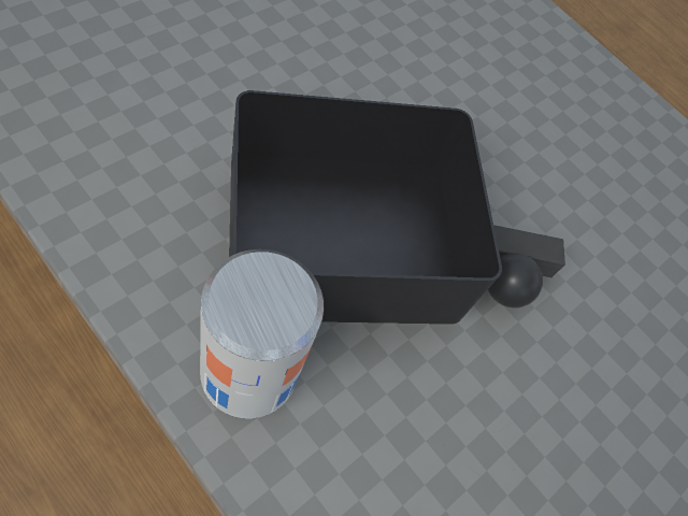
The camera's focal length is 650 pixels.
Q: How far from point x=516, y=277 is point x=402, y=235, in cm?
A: 9.8 centimetres
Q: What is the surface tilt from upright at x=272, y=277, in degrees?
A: 90 deg
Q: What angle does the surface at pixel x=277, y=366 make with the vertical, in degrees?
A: 0 deg
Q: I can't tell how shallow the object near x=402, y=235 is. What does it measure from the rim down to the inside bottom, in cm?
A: 7.3 centimetres
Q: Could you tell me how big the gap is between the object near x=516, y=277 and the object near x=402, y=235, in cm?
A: 1.5 centimetres
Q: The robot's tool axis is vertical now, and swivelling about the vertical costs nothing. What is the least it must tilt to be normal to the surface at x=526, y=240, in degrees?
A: 0 deg
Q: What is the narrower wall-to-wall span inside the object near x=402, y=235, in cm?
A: 14.6 centimetres
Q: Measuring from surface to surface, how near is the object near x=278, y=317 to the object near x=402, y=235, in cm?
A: 0.6 centimetres
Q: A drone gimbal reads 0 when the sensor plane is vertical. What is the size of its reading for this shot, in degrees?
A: 59 deg
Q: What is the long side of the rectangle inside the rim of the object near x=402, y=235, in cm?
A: 17.8 centimetres
